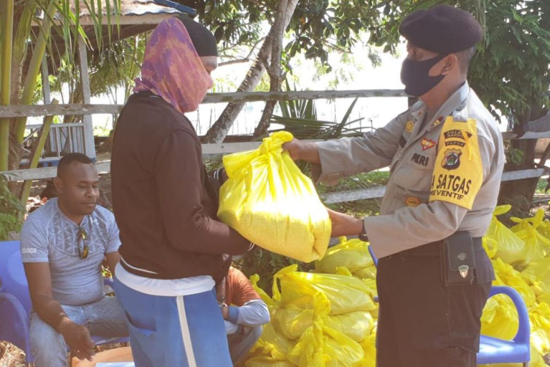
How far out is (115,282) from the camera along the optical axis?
5.87 ft

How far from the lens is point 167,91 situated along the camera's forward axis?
5.31 ft

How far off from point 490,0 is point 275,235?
4629mm

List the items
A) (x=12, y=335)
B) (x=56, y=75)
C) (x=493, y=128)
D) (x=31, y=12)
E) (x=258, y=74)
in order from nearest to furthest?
(x=493, y=128) → (x=12, y=335) → (x=31, y=12) → (x=258, y=74) → (x=56, y=75)

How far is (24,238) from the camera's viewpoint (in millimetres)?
2646

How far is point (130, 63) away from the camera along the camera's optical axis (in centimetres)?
1198

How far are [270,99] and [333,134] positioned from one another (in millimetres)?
621

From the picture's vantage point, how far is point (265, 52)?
21.8 ft

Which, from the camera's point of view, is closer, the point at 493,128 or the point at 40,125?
the point at 493,128

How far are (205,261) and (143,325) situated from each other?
265mm

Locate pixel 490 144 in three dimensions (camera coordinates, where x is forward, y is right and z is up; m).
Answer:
(1.87, 0.69, 0.12)

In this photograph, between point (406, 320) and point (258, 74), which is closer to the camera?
point (406, 320)

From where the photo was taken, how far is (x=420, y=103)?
7.51 feet

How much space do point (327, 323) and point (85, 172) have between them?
1458mm

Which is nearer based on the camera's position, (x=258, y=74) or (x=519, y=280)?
(x=519, y=280)

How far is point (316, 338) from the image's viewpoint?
9.71 ft

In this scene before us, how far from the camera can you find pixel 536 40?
17.0ft

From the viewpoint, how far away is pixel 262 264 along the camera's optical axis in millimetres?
4195

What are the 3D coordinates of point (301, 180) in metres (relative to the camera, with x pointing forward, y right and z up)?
(1.84, 0.08, 0.01)

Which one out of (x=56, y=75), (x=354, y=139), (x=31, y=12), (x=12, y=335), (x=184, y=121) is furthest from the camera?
(x=56, y=75)

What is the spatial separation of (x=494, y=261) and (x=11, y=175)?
3360mm

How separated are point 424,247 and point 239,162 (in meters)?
0.73

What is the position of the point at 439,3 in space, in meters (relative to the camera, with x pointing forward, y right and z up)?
(5.36, 1.52, 1.66)
